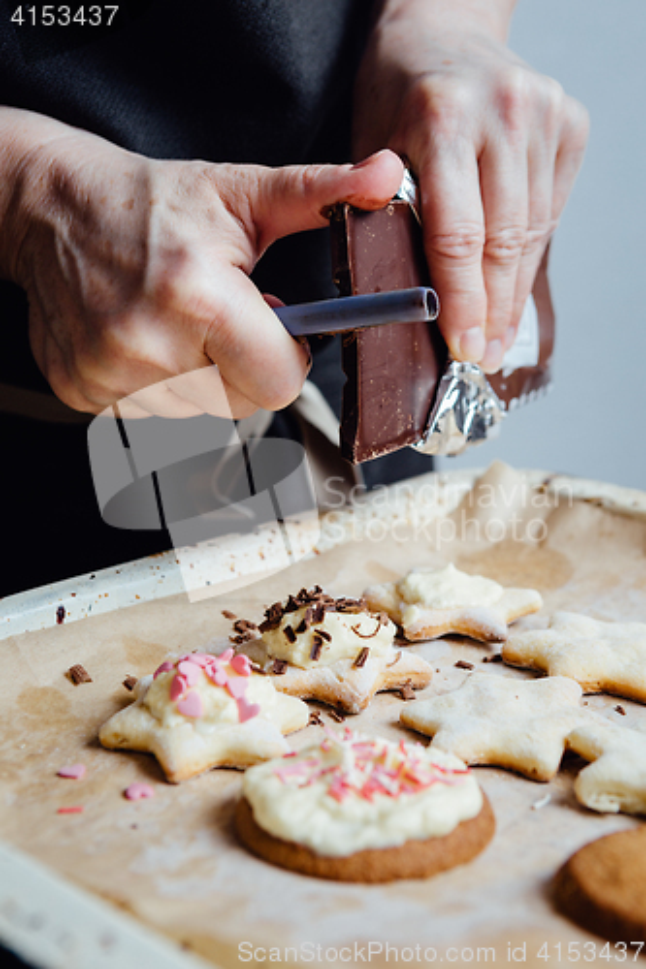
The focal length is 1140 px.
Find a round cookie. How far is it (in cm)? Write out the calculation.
Pixel: (363, 811)
Edge pixels: (237, 807), (491, 812)
Apparent size = sqrt((491 - 237)^2 + (812 - 807)^2) = 254 px
Physical size ≈ 6.6 cm
Distance from the camera = focal length * physical size / apparent size = 1140 * 6.6 / 254 = 29.6 cm
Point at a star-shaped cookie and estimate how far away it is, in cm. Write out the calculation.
Pixel: (206, 716)
Edge pixels: (101, 727), (307, 710)
Apparent size = sqrt((307 - 101)^2 + (727 - 710)^2) = 207 px
Physical size ≈ 6.1 cm
Distance from the camera = focal length * physical size / apparent size = 1140 * 6.1 / 207 = 33.6 cm
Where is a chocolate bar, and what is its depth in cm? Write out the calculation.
Pixel: (385, 349)
Edge pixels: (379, 212), (388, 450)
Apparent size = sqrt((388 - 379)^2 + (450 - 212)^2) = 238 px
Physical size ≈ 8.2 cm
Distance from the camera = focal length * physical size / apparent size = 1140 * 8.2 / 238 = 39.3 cm
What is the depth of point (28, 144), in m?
0.390
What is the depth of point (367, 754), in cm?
31.3
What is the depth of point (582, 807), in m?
0.323
